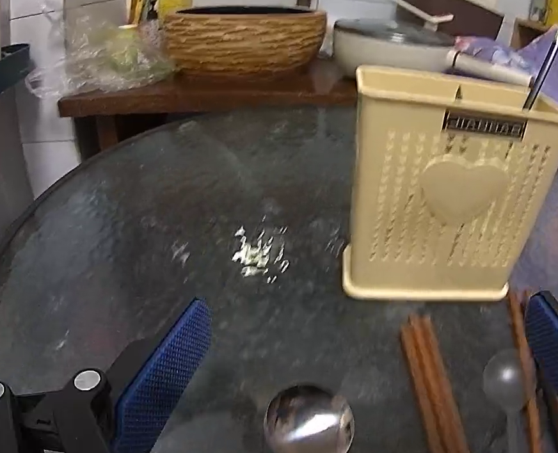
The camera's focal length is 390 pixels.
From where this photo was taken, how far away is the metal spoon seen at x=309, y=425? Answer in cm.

18.5

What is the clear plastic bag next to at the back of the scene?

A brown textured bowl

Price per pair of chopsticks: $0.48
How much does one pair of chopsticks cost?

$0.48 per pair

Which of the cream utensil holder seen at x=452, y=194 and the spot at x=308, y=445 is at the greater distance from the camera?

cream utensil holder seen at x=452, y=194

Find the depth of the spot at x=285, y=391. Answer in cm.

20.1

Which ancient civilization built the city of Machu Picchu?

The Inca

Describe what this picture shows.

A gripper with blue pads reaches over a dark round table with a perforated holder, a shiny metal spoon and brown chopsticks on it, with a bowl and a lidded pan on a wooden surface behind.

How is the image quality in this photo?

The picture is somewhat soft and grainy, but the main objects are easy to make out.

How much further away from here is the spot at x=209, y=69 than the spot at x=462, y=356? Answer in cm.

51.9

